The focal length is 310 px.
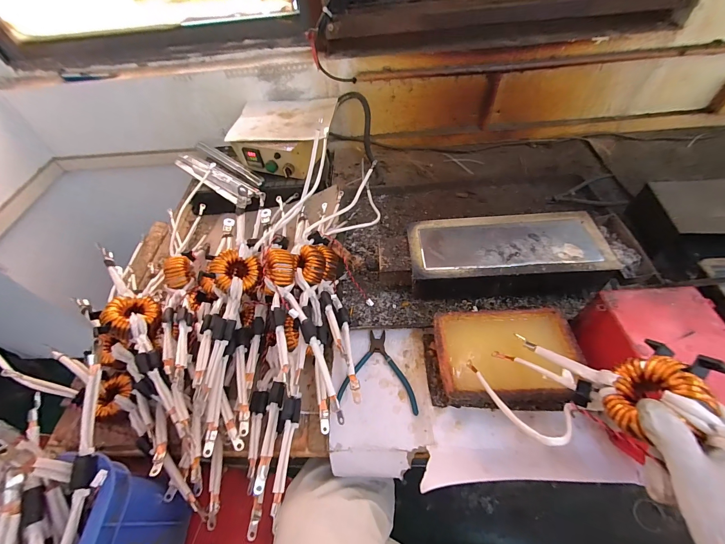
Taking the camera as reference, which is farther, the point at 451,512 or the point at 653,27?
the point at 451,512

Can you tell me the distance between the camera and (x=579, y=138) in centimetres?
89.7

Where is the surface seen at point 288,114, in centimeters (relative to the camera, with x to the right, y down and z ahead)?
(-19.4, -41.3, 81.7)

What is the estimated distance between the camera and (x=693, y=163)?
817 millimetres

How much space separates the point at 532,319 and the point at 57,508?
65.1cm

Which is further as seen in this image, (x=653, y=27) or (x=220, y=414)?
(x=653, y=27)

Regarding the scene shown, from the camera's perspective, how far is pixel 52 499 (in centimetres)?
34.5

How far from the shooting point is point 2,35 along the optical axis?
0.82m

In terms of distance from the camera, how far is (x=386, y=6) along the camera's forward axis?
0.73 metres

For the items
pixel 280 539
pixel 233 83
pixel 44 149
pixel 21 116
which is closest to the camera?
pixel 280 539

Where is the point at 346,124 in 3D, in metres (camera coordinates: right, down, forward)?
(-0.047, -0.436, 0.917)

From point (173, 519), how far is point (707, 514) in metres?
0.61

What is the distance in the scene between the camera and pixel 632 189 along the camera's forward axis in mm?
771

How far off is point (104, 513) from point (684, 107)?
149.8 cm

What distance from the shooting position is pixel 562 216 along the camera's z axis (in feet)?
1.96

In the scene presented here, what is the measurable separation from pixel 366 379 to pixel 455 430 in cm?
15.3

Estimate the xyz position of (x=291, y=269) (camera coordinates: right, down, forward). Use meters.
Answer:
(-0.122, -0.004, 0.531)

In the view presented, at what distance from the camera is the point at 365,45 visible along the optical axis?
798 mm

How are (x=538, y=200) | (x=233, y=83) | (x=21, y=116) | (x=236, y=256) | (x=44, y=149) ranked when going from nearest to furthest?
(x=236, y=256)
(x=538, y=200)
(x=233, y=83)
(x=21, y=116)
(x=44, y=149)

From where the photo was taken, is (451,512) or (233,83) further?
(451,512)

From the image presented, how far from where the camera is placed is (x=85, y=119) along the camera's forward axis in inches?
37.92

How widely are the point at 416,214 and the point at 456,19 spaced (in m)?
0.49

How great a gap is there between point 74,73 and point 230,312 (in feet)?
2.89
